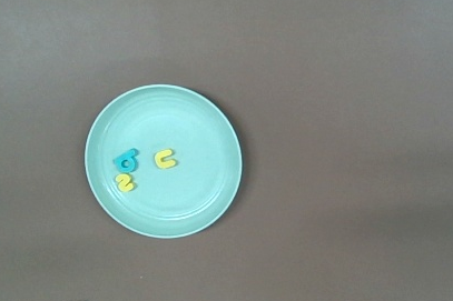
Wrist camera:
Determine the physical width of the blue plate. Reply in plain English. The estimated width of the blue plate is 19.7 cm.
